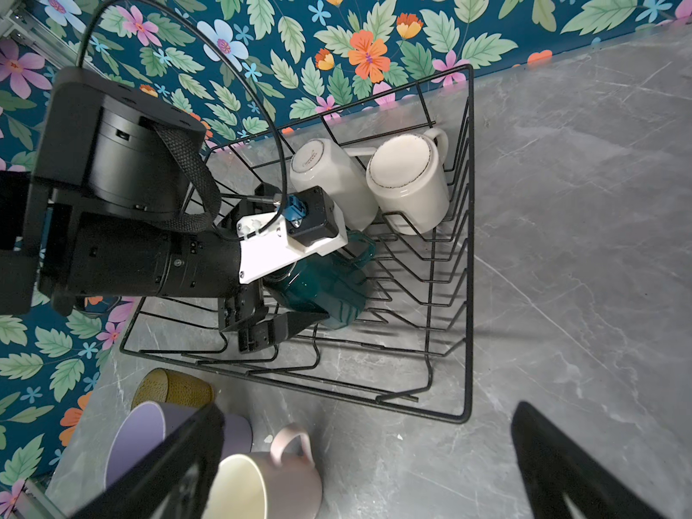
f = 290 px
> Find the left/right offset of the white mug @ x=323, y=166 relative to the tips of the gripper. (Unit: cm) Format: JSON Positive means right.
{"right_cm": -4.1}
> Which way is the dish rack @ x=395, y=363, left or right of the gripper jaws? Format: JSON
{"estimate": "right"}
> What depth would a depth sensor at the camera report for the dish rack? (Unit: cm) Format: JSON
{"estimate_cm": 34.0}
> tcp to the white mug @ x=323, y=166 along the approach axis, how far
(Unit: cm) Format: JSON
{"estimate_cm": 26.5}
